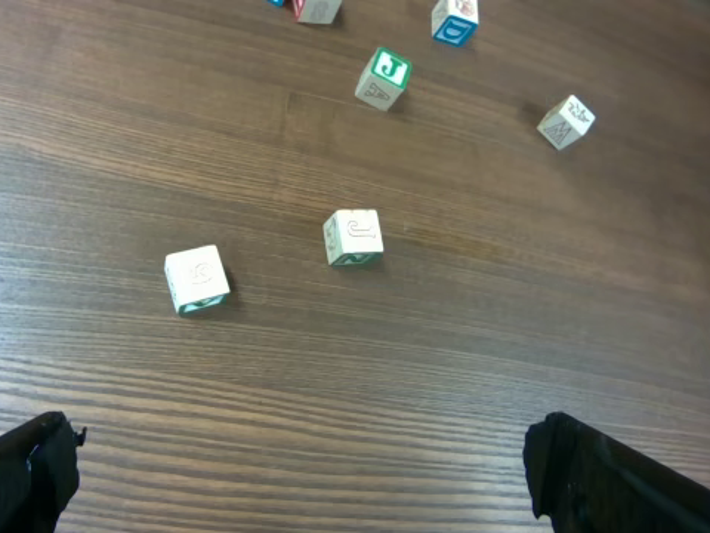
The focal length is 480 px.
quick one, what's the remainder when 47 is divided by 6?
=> The remainder is 5
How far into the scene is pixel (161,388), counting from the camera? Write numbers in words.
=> twenty-seven centimetres
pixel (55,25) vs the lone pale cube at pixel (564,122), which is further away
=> the lone pale cube at pixel (564,122)
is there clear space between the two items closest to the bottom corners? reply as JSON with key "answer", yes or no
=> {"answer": "yes"}
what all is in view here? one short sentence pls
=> Several small letter cubes on a brown wood-grain surface, with two black gripper fingers at the bottom corners.
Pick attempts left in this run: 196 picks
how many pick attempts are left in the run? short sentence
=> There are 196 picks left in this run.
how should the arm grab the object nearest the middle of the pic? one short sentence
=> Center the fingers over it, close gently on two opposite sides, and lift straight up.
